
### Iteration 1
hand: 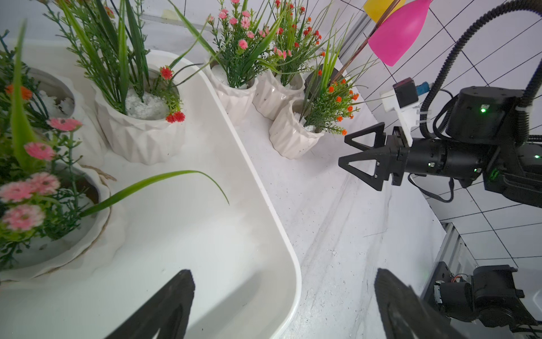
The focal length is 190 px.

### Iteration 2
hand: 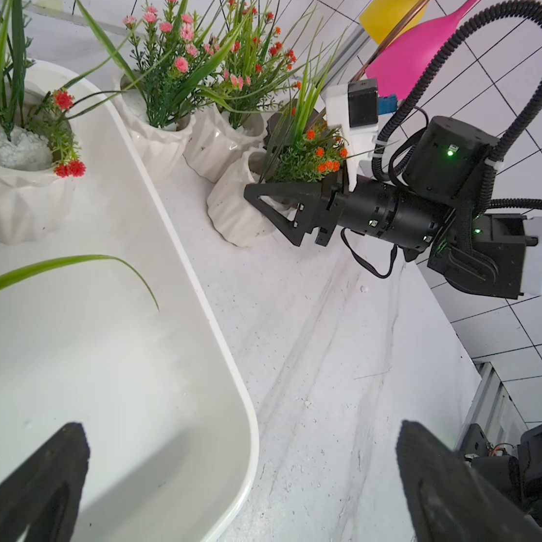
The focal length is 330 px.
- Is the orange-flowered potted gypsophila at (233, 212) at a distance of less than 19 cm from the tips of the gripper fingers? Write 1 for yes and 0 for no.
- 0
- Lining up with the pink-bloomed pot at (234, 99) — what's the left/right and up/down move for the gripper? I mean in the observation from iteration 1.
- 6.8 cm left / 4.7 cm up
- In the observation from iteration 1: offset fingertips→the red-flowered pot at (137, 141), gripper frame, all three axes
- 15.6 cm left / 2.0 cm up / 13.7 cm forward
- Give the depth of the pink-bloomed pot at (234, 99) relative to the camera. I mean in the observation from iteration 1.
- about 29.1 cm
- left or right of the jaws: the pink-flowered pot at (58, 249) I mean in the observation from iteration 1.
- left
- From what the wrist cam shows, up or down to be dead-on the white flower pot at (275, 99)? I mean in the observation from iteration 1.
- up
